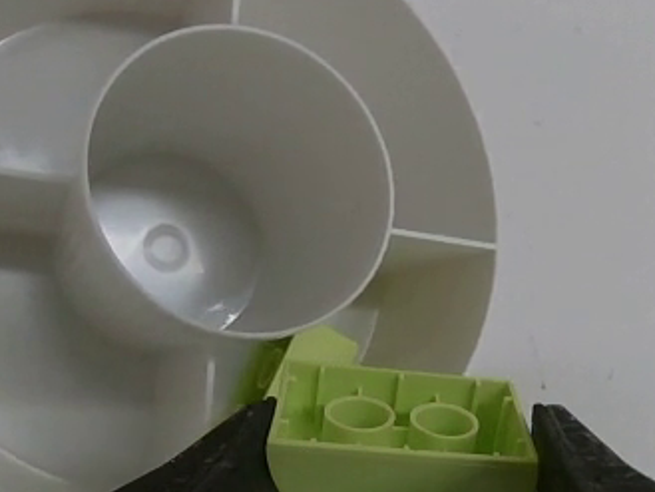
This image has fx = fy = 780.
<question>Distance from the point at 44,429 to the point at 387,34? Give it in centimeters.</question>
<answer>14.9 centimeters</answer>
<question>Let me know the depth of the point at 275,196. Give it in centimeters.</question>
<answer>22.4 centimeters</answer>
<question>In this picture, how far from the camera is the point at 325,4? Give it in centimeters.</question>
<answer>21.3 centimeters</answer>
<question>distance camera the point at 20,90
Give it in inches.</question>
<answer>9.4 inches</answer>
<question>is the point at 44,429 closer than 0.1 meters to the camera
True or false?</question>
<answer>False</answer>
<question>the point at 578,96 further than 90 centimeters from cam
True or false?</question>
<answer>False</answer>
